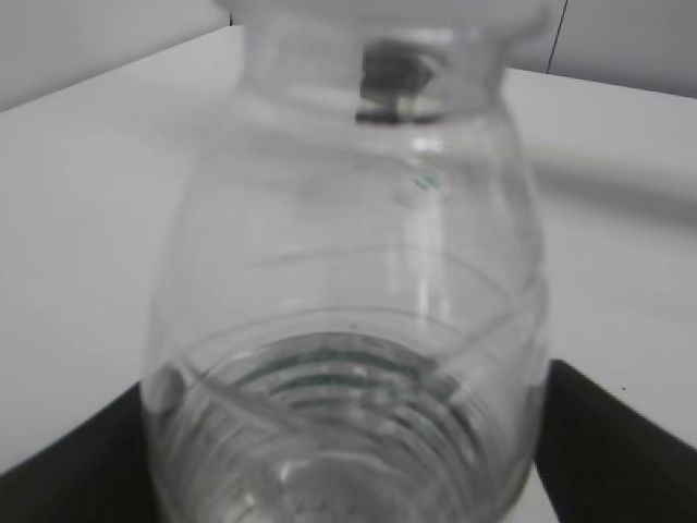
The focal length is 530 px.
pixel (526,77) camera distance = 589 mm.
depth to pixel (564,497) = 104 mm.
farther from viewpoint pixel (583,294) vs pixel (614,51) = Pixel (614,51).
